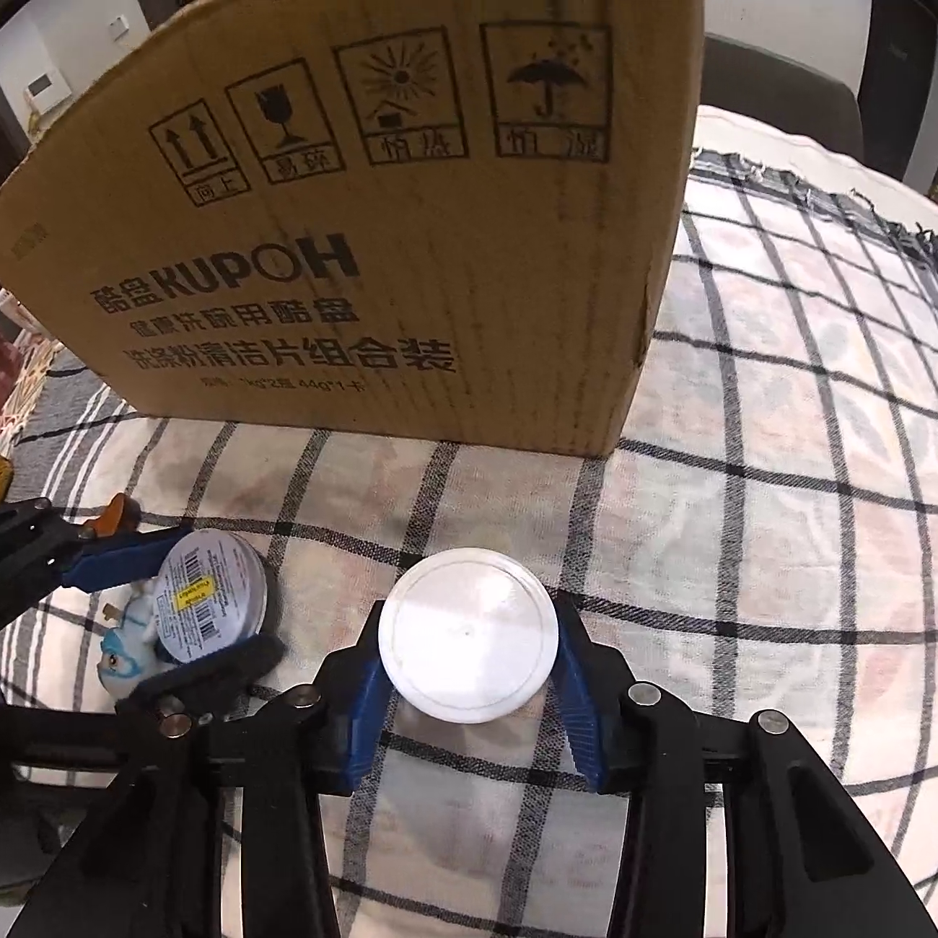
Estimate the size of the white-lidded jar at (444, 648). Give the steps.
True size ≈ 3.9 cm
Edges: (389, 679), (547, 592)
Apparent size = √((547 - 389)² + (679 - 592)²) = 180 px
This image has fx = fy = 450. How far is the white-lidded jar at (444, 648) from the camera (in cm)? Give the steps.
Depth = focal length · true size / apparent size = 450 · 3.9 / 180 = 9.8 cm
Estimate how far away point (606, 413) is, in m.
0.118
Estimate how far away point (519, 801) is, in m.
0.108
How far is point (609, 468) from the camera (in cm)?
14.6
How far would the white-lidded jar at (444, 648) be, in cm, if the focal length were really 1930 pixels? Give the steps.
Depth = focal length · true size / apparent size = 1930 · 3.9 / 180 = 41.8 cm
